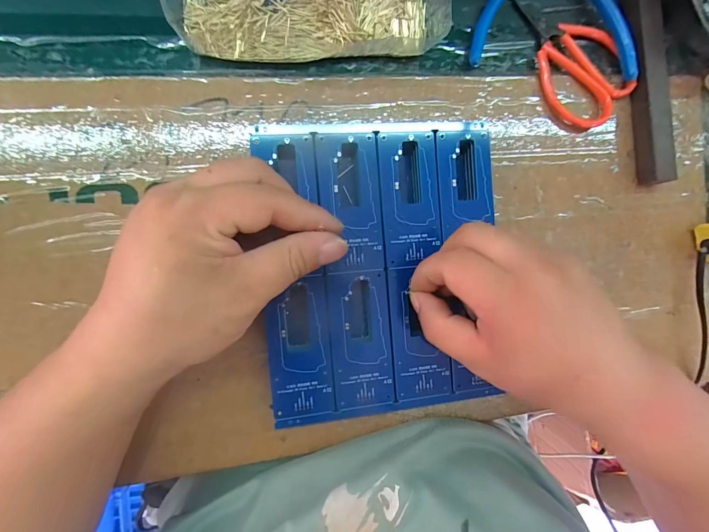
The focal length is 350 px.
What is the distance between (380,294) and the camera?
23.7cm

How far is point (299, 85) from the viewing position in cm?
24.2

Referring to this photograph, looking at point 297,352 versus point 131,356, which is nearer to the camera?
point 131,356

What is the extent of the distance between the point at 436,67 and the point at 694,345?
1.030 feet

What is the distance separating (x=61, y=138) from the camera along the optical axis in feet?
0.716

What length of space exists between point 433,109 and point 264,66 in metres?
0.123

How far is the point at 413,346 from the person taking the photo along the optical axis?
24.1 centimetres

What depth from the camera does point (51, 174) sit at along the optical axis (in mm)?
217

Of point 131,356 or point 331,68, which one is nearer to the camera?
point 131,356

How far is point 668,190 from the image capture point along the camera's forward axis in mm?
294

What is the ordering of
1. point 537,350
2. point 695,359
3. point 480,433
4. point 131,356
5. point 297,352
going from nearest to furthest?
point 131,356
point 537,350
point 297,352
point 480,433
point 695,359

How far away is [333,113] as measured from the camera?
0.810 feet

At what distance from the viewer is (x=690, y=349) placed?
300 millimetres

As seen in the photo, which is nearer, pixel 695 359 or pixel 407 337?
pixel 407 337

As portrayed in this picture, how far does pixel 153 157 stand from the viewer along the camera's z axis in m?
0.228

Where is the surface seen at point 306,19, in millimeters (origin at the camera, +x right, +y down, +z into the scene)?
(-33, -165, 237)

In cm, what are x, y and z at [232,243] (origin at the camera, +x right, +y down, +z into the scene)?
(-5.5, -1.0, 16.0)

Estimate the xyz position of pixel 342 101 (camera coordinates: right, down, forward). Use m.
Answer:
(-0.008, -0.116, 0.248)

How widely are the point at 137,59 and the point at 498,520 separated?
368mm

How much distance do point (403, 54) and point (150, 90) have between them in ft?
0.569

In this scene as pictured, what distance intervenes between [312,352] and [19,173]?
20.8 centimetres

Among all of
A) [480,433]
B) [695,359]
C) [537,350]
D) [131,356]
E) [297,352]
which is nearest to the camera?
[131,356]

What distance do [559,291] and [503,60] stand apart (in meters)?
0.196
